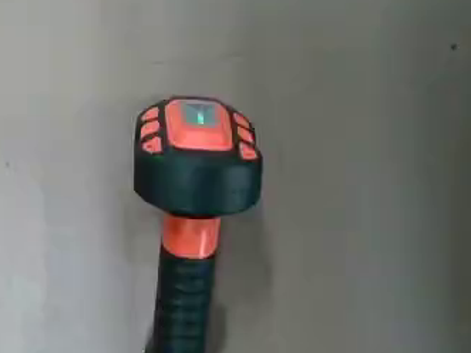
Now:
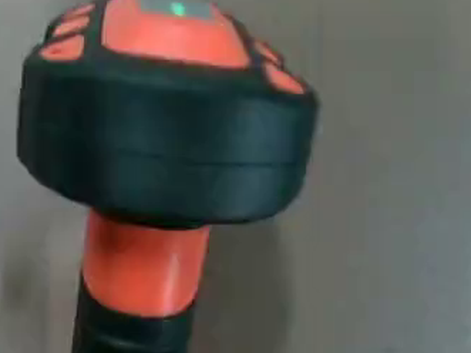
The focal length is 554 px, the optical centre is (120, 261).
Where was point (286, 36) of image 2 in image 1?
[264, 112]
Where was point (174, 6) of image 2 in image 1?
[199, 117]
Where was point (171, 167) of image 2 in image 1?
[200, 193]
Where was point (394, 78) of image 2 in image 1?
[327, 131]
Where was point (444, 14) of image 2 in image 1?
[353, 94]
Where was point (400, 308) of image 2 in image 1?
[340, 262]
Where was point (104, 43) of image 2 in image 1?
[169, 141]
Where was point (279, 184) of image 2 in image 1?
[246, 197]
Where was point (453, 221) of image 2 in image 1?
[368, 210]
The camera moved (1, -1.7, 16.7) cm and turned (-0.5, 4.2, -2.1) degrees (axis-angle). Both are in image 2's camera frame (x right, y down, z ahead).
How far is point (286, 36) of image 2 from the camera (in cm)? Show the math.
In image 1: (264, 112)
Lens distortion: small
Corrected for the turn = (264, 112) rotated by (0.5, -4.2, 2.1) degrees = (227, 114)
Parallax in y = 114 - 36 = 78 px
Pixels from centre = 114 - 261 = -147 px
Depth = (focal length · move down - pixels from centre · move ahead) / parallax = (554 · (-1.7) - (-147) · 16.7) / 78 = (-941.8 - (-2454.9)) / 78 = 1513.1 / 78 = 19.4 cm
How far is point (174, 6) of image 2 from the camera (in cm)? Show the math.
In image 1: (199, 117)
Lens distortion: small
Corrected for the turn = (199, 117) rotated by (0.5, -4.2, 2.1) degrees = (163, 115)
Parallax in y = 115 - 6 = 109 px
Pixels from centre = 115 - 261 = -146 px
Depth = (focal length · move down - pixels from centre · move ahead) / parallax = (554 · (-1.7) - (-146) · 16.7) / 109 = (-941.8 - (-2438.2)) / 109 = 1496.4 / 109 = 13.7 cm
